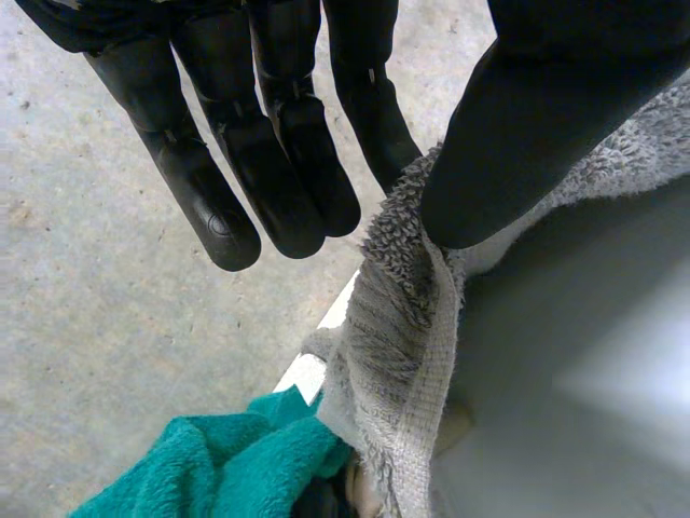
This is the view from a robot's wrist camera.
- Estimate the distance from the camera to the point at (404, 99).
Options: 71.1 cm | 47.8 cm | 105.6 cm
- 71.1 cm
- What's the 3D distance the point at (95, 82) to the point at (92, 132)?
Options: 2.5 cm | 6.8 cm | 4.2 cm
- 6.8 cm
- Tell me the distance between the camera and the point at (57, 91).
Options: 97.5 cm | 55.0 cm
- 55.0 cm
